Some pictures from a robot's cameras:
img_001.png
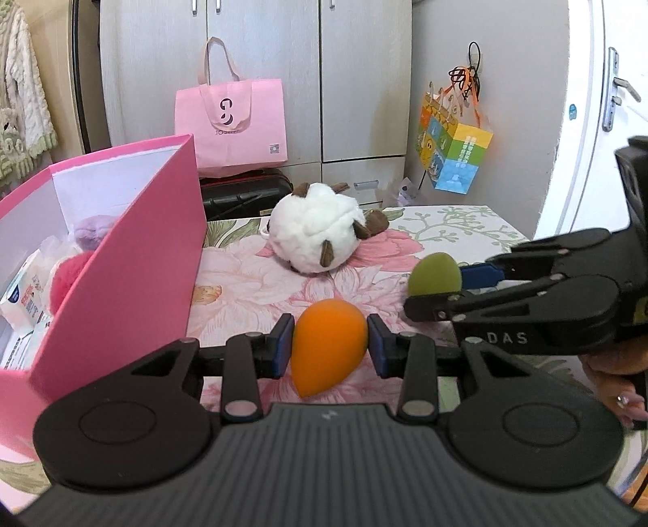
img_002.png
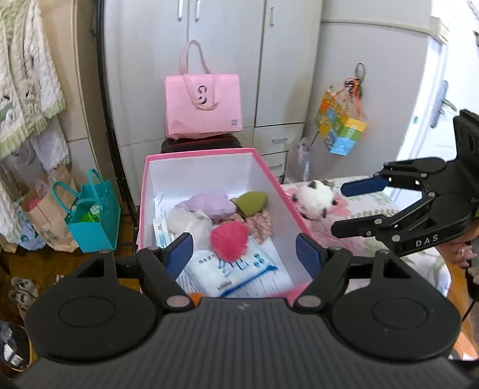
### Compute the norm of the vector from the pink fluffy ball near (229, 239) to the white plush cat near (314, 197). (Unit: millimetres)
~190 mm

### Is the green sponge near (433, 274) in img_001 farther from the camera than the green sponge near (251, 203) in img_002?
no

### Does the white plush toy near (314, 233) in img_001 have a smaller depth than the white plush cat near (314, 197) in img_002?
yes

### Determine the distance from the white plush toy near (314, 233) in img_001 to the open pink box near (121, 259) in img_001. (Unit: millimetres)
~148 mm

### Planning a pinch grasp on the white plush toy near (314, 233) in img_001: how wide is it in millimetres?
~79 mm

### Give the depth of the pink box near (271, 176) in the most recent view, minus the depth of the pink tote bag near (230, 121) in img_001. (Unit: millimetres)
-380 mm

